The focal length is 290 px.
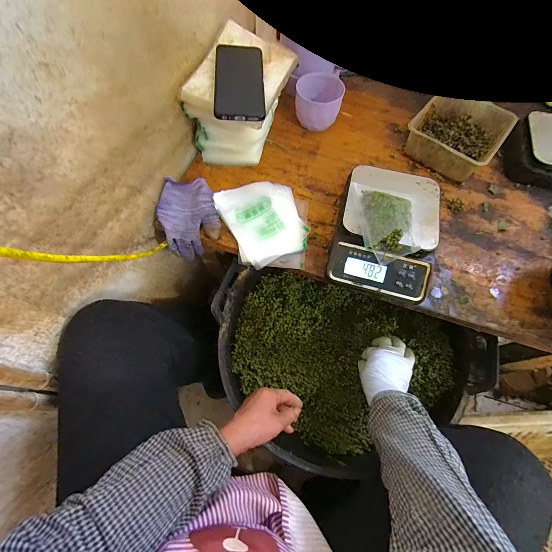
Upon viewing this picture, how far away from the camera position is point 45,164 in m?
0.297

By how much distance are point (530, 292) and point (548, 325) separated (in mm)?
54

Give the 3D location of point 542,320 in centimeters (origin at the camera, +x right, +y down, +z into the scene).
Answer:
(40.1, 6.8, 43.6)

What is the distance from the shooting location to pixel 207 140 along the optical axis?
0.537 metres

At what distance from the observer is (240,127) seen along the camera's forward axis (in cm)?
47.9

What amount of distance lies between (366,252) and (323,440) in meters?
0.357

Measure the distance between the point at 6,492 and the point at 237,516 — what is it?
0.972ft

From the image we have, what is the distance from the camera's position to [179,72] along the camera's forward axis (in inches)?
18.19

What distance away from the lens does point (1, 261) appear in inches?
11.15

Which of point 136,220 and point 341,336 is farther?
point 341,336

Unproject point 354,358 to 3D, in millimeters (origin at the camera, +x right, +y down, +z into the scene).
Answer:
(156, 164, 579)

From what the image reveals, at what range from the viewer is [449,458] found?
323 millimetres

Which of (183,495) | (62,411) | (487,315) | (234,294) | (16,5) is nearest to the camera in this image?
(16,5)

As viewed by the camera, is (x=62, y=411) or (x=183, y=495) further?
(x=62, y=411)

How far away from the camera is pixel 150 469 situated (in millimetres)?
312

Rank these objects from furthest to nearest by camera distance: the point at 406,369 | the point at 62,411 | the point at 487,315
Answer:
the point at 406,369 > the point at 487,315 > the point at 62,411

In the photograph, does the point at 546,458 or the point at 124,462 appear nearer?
the point at 124,462

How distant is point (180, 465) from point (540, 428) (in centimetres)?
60.3

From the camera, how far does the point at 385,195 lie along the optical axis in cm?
43.4

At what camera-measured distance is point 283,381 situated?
0.561 m

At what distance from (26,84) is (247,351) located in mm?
473

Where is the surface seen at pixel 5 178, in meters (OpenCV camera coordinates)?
(-0.248, -0.090, 0.265)

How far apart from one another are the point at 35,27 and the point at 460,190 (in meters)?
0.630
